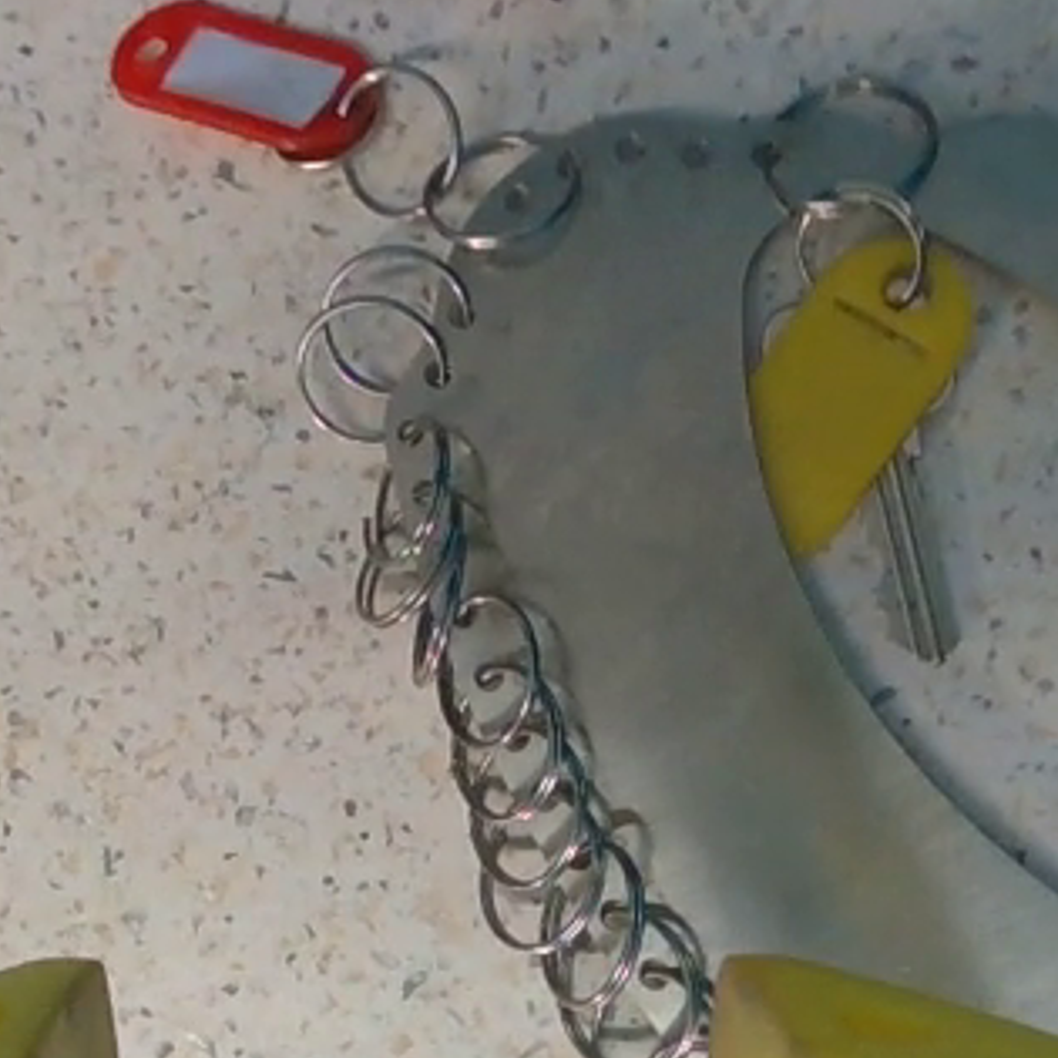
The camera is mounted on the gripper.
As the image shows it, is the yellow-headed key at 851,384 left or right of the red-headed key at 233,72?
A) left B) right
B)
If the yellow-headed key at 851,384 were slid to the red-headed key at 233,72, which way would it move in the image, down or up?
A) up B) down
A)
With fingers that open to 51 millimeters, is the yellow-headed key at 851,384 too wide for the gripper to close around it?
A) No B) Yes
A)
